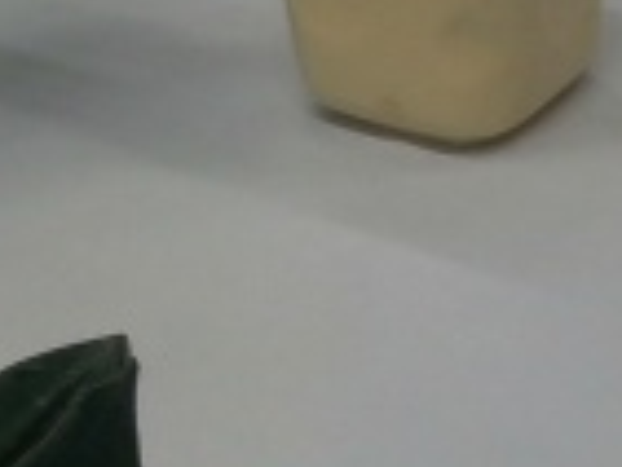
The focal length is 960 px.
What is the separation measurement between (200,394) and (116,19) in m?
0.258

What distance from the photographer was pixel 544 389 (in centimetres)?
20.6

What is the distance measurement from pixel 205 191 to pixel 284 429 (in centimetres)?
11.1

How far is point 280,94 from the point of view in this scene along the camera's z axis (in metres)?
0.353

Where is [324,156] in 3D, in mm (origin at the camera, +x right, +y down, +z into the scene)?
(5, -24, 309)

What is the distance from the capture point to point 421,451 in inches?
7.74

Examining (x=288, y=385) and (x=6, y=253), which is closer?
(x=288, y=385)

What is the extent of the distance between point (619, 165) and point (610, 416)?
0.109 meters

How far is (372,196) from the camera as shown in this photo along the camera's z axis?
0.940 feet

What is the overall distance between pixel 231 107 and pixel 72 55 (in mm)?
94

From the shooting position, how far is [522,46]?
282 mm

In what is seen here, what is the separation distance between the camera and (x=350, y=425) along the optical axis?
20.6 centimetres

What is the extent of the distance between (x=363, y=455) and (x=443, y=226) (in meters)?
0.088

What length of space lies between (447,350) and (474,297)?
0.068 ft

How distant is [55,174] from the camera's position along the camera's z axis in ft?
1.061

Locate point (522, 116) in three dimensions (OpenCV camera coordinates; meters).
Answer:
(0.066, -0.036, 0.295)

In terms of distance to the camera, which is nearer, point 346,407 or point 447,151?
point 346,407

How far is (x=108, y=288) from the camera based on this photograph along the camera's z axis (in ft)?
0.866

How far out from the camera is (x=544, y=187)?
0.277m

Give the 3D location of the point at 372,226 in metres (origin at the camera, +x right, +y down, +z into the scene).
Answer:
(0.018, -0.002, 0.271)

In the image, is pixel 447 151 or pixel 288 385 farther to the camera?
pixel 447 151
